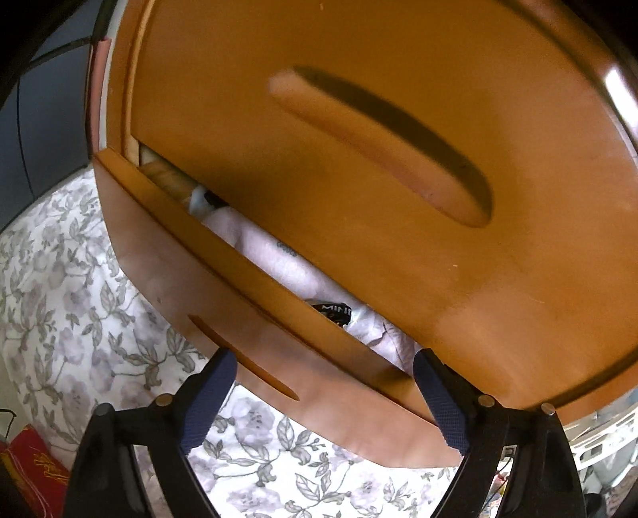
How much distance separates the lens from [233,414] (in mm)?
254

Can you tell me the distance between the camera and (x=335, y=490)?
237 mm

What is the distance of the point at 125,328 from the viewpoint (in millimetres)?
282

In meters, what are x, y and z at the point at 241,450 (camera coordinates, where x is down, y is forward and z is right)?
(0.205, 0.233, -0.099)

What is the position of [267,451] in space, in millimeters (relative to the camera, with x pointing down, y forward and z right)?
(211, 242, -68)

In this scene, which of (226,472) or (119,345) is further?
(119,345)

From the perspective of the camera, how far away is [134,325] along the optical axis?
0.944ft

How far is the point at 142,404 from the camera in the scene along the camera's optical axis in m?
0.244

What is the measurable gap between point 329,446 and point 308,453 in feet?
0.104

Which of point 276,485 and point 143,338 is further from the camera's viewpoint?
point 143,338

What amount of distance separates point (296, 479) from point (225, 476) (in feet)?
0.292

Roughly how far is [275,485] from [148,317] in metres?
0.296

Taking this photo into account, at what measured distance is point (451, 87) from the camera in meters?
0.068

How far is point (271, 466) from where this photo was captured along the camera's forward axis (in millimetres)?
233

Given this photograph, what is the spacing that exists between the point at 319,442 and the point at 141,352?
0.928ft

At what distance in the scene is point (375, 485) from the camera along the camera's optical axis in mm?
252
